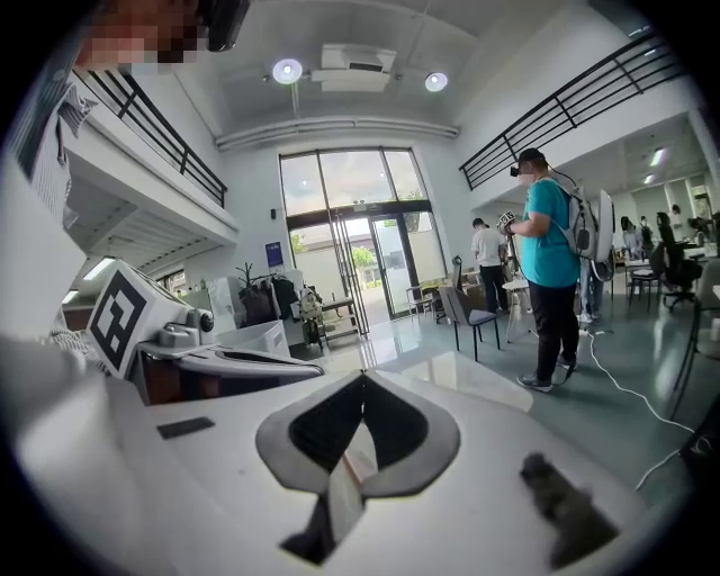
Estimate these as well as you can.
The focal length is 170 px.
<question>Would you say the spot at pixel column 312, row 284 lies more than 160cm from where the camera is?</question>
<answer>Yes</answer>
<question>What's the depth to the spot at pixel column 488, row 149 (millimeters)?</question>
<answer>2990mm</answer>
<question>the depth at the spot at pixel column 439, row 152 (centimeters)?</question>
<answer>394.3cm</answer>
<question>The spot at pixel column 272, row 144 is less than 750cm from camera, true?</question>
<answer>Yes</answer>
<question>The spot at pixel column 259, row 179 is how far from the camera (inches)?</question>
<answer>118.6in</answer>
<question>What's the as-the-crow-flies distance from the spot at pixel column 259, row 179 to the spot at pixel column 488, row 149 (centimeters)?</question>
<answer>558.3cm</answer>
